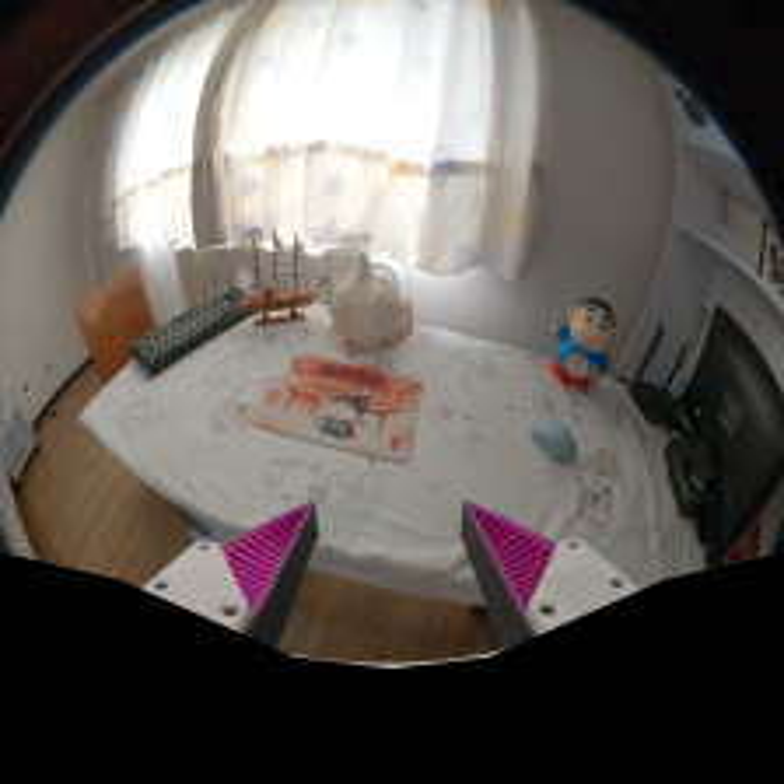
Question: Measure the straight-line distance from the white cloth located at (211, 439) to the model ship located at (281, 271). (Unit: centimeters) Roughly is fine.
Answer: 39cm.

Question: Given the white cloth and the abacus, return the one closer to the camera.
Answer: The white cloth.

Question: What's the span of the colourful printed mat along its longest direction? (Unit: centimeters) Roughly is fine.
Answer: 28cm.

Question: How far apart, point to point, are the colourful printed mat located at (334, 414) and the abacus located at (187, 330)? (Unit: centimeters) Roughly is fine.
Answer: 41cm.

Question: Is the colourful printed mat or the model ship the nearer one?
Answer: The colourful printed mat.

